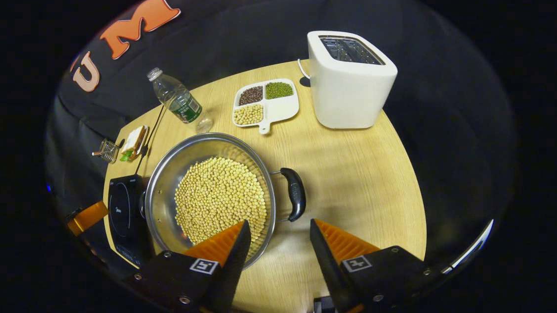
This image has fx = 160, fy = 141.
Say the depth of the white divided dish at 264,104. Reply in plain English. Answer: About 33.7 centimeters.
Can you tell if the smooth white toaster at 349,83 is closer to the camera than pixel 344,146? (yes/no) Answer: Yes.
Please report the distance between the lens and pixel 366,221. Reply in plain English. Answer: Depth: 20.4 centimeters.
